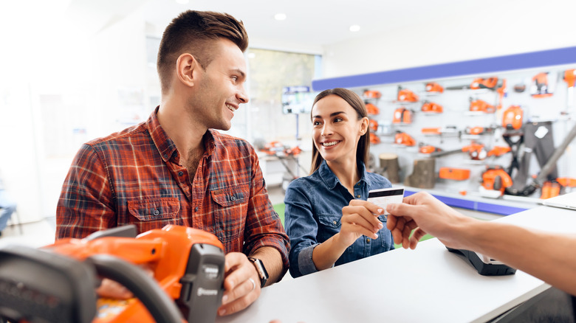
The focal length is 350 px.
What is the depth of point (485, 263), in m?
1.246
